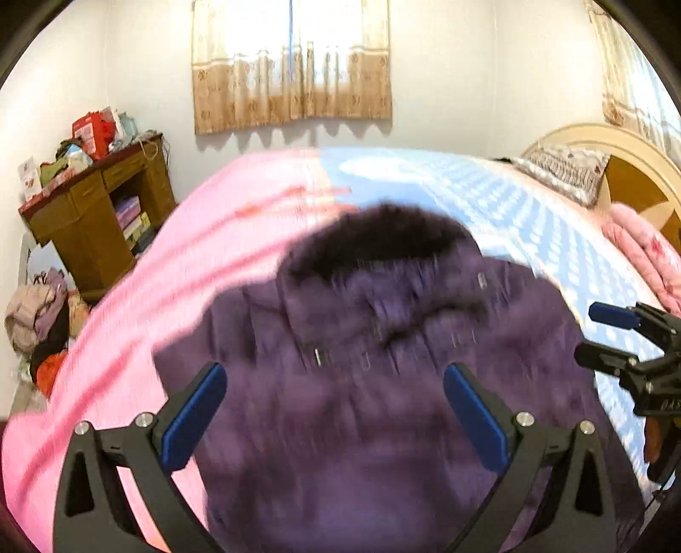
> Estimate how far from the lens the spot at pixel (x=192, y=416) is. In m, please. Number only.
0.074
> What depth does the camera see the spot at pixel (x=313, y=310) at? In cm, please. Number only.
23.4
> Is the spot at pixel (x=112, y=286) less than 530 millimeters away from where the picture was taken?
no
